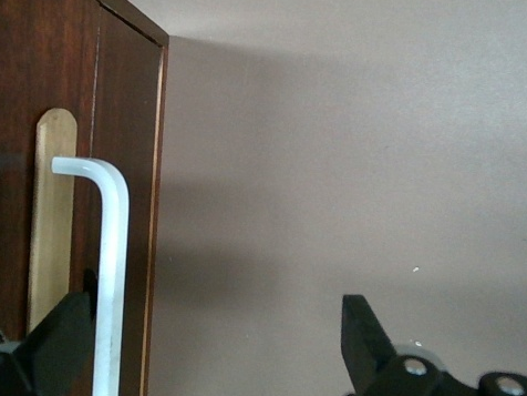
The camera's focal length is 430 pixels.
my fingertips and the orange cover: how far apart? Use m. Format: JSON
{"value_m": null}

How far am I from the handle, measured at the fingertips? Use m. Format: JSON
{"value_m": 0.051}

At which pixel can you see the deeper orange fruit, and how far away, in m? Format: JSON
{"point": null, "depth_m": null}

